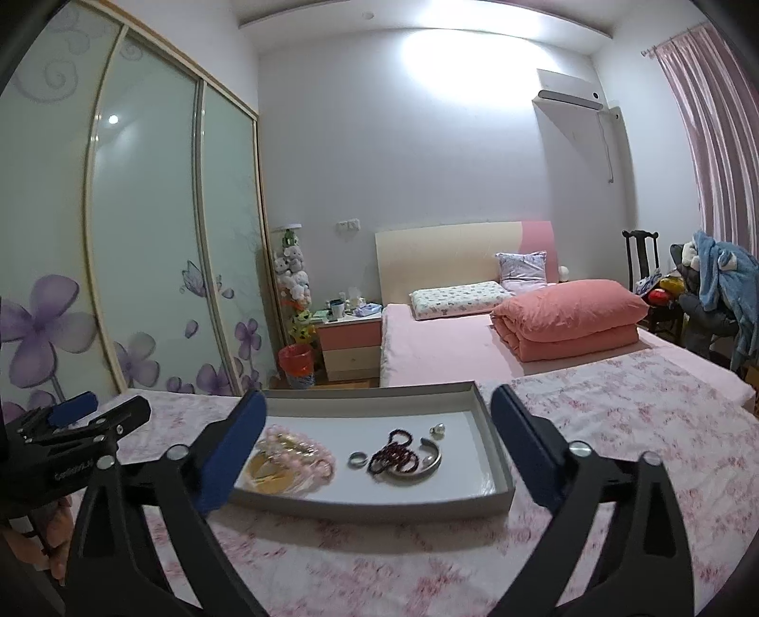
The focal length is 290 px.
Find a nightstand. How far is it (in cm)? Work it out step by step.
Position in the image: (351, 341)
Edges: (348, 315), (353, 379)
Apparent size = sqrt((353 - 348)**2 + (379 - 315)**2) = 64 px
Real size ~ 47.8 cm
Depth = focal length * real size / apparent size = 290 * 47.8 / 64 = 216.6 cm
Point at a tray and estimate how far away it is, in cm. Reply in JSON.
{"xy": [473, 482], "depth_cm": 24.4}
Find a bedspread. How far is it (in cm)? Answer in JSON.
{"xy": [322, 551], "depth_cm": 18.1}
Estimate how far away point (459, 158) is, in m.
2.075
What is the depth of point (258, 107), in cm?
201.4
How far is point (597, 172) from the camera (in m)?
1.996
